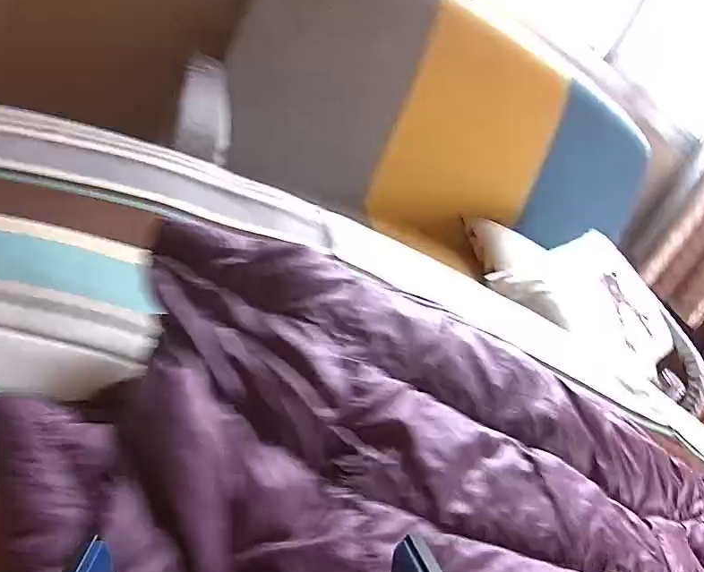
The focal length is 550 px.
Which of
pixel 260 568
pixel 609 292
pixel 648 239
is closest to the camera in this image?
pixel 260 568

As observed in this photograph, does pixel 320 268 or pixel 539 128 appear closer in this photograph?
pixel 320 268

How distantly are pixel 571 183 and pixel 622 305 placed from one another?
41.6 cm

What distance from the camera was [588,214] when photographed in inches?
51.77

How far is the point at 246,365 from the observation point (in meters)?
0.175

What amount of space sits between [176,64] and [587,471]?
1.242m

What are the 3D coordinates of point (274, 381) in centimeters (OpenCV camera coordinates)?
(-2.5, 3.0, 17.3)

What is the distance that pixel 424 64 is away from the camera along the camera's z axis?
1.053 m

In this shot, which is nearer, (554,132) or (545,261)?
(545,261)

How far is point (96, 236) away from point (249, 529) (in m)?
0.215

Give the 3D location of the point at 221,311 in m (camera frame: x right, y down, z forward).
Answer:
(-0.046, 0.009, 0.191)

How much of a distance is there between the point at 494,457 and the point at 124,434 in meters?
0.130

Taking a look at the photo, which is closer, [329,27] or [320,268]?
[320,268]

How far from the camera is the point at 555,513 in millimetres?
186

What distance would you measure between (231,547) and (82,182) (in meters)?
0.284

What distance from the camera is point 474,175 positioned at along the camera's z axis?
117.5 centimetres

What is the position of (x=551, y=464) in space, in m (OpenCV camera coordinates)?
(0.083, 0.067, 0.206)

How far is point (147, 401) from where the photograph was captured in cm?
15.2

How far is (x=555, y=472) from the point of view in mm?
203

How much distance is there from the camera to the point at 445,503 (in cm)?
16.6

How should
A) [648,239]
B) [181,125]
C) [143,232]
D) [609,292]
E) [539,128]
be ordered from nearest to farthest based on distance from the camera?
[143,232]
[181,125]
[609,292]
[539,128]
[648,239]

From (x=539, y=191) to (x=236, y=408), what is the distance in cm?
120.7

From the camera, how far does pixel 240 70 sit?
96.1 cm
